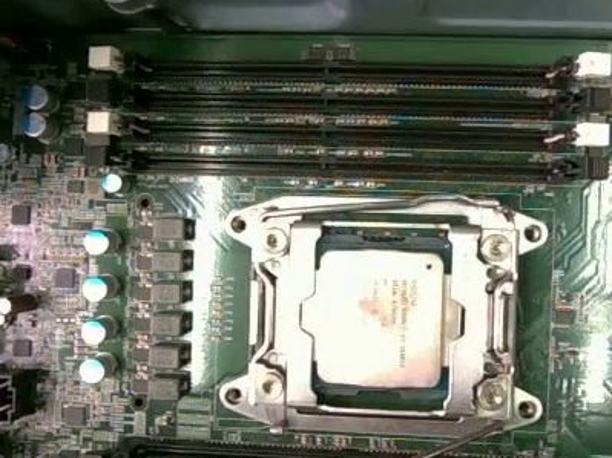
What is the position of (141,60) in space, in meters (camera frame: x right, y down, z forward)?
(-0.053, -0.054, 0.198)

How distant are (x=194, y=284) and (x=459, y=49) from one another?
0.376 feet

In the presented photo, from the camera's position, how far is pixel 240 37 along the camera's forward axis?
201 millimetres

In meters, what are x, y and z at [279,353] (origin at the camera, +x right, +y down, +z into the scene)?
(-0.008, 0.040, 0.194)

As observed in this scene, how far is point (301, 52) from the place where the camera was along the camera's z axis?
19.9 centimetres

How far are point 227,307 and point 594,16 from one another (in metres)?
0.14

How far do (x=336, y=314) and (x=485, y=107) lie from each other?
0.08 metres

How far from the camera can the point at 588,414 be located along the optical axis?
18.7cm

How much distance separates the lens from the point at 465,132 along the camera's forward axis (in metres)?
0.19

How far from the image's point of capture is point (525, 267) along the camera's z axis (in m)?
0.19

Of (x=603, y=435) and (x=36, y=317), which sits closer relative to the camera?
(x=603, y=435)

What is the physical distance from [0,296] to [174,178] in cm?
6.7

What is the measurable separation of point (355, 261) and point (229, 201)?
0.05 meters

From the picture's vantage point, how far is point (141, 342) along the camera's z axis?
0.665ft

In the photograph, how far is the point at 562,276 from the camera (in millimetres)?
189

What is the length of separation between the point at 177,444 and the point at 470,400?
9.5cm

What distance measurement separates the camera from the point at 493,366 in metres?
0.19

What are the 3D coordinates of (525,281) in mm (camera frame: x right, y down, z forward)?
(70, 17, 190)

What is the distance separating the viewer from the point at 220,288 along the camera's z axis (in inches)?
7.88
